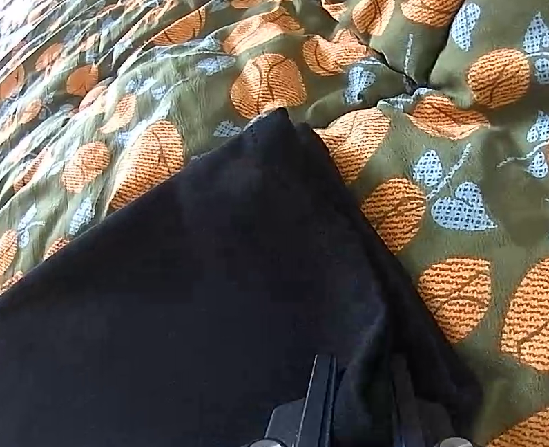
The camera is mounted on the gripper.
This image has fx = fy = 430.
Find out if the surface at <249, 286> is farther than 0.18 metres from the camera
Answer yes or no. no
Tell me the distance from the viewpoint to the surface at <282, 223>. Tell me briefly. Approximately 0.135 metres.
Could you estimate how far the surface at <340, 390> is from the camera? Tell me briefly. That's 0.101 metres.
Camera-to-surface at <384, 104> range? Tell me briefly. The depth is 0.175 metres.
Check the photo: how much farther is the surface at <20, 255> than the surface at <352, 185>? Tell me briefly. 0.067 metres.
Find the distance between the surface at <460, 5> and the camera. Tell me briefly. Maybe 0.154 metres.
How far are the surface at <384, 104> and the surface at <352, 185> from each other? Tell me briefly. roughly 0.047 metres
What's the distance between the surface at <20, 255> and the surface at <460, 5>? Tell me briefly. Approximately 0.264 metres.
